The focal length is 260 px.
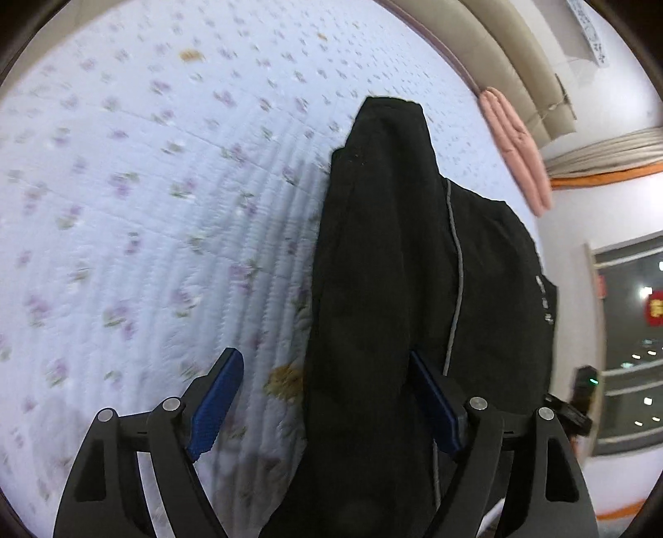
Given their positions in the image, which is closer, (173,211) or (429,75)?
(173,211)

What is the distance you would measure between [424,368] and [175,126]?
0.177 metres

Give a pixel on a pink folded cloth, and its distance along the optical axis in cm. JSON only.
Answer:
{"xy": [518, 153], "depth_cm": 76.9}

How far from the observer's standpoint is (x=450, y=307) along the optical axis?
116mm

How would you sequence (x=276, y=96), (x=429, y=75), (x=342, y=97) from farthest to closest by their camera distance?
1. (x=429, y=75)
2. (x=342, y=97)
3. (x=276, y=96)

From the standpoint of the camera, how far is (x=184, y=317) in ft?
0.328

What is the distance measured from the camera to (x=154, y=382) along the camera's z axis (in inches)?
3.35

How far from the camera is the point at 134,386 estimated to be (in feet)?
0.259

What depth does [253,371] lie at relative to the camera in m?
0.113

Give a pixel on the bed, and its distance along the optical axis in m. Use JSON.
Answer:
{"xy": [145, 186], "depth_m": 0.096}

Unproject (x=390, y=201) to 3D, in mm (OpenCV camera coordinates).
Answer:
(30, -39, 118)

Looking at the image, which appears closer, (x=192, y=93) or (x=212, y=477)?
(x=212, y=477)

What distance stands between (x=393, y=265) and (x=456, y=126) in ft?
1.734

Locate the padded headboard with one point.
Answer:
(497, 54)

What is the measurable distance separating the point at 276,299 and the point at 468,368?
0.106 m

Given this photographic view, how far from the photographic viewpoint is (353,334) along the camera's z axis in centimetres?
10.0

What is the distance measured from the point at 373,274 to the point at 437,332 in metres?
0.042

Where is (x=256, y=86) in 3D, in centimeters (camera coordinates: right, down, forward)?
(-5.5, -14.8, 14.6)

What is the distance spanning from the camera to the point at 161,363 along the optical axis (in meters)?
0.089

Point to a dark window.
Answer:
[630, 331]

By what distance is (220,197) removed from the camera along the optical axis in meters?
0.120
